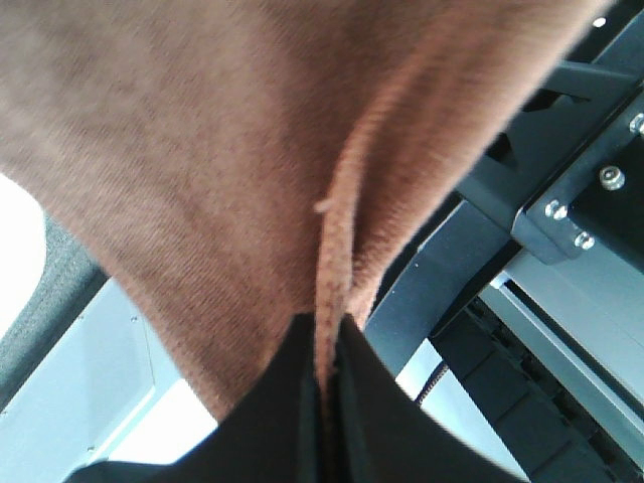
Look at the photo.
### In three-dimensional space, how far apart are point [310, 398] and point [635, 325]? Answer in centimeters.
28.1 cm.

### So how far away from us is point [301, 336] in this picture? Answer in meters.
0.102 m.

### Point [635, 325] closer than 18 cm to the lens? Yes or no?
No.

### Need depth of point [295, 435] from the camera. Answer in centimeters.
6.9 cm.

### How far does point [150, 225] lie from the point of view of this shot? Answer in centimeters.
16.5 cm.

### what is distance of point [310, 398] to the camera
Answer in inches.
3.2 in.

